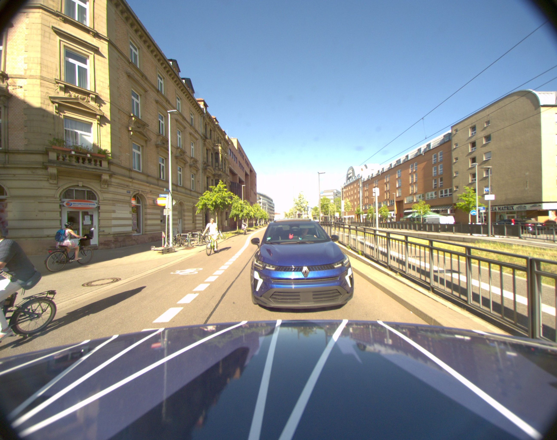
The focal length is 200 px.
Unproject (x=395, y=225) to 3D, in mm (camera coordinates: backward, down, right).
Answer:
(-23741, 412, 14125)

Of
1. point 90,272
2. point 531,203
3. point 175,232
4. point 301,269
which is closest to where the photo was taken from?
point 301,269

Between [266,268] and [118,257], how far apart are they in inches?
426

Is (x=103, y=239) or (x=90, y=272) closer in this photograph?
(x=90, y=272)

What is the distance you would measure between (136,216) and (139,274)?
11101 millimetres

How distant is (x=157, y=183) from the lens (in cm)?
1640

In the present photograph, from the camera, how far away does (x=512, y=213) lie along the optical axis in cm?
2972

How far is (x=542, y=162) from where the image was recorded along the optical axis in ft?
82.7

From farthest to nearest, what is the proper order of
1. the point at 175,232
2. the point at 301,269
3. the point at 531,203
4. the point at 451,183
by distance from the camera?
the point at 451,183
the point at 531,203
the point at 175,232
the point at 301,269

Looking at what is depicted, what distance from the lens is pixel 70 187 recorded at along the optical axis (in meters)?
10.7

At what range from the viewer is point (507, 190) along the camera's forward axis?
1142 inches

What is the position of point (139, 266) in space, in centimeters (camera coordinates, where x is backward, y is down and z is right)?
(-806, 184, -576)

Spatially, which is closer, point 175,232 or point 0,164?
point 0,164

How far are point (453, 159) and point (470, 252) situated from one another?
4045 cm

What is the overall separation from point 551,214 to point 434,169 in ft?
66.2

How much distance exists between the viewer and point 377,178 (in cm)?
7019

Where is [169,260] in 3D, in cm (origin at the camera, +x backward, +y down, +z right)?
(-915, 179, -517)

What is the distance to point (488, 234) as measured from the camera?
12.8m

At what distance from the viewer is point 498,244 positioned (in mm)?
10308

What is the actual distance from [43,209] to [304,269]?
46.9ft

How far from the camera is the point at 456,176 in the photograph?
37536 mm

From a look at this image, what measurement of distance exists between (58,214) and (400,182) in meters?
66.6

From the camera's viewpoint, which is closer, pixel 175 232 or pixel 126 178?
pixel 126 178
